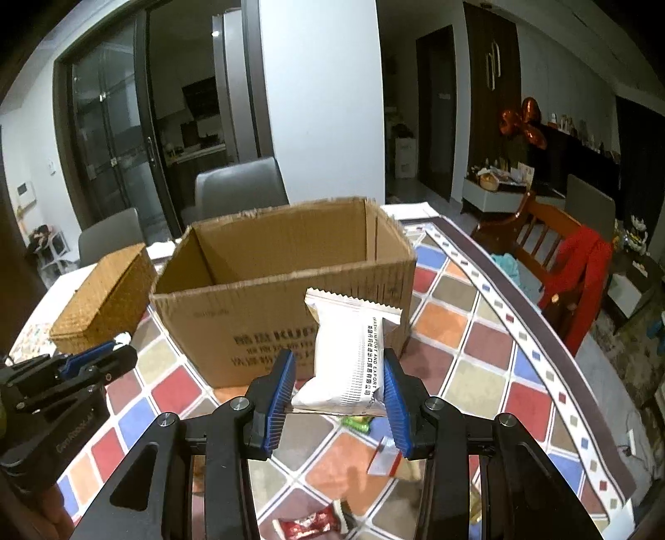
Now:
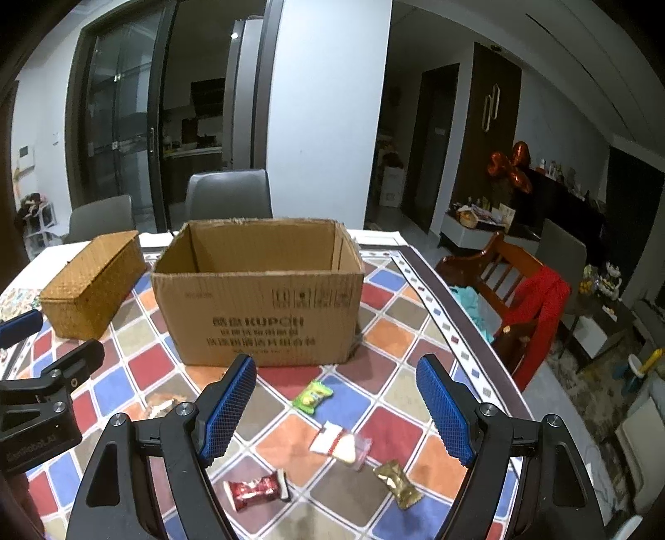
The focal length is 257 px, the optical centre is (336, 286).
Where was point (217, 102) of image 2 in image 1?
[212, 101]
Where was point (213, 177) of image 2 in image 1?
[219, 173]
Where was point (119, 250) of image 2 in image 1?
[125, 268]
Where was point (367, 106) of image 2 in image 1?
[368, 77]
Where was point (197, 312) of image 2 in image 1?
[214, 332]
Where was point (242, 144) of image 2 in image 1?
[245, 137]
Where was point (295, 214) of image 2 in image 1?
[315, 197]
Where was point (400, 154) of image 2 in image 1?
[408, 124]
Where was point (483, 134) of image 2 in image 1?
[490, 94]
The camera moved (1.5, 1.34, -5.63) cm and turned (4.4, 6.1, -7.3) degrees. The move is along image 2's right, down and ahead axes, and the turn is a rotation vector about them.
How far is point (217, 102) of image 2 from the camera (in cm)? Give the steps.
Same point in image 1: (212, 101)
Lens distortion: too large to triangulate
Depth by eye ≈ 257.0 cm
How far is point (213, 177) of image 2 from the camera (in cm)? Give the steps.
Same point in image 1: (219, 173)
Lens distortion: too large to triangulate
Depth by eye ≈ 95.6 cm
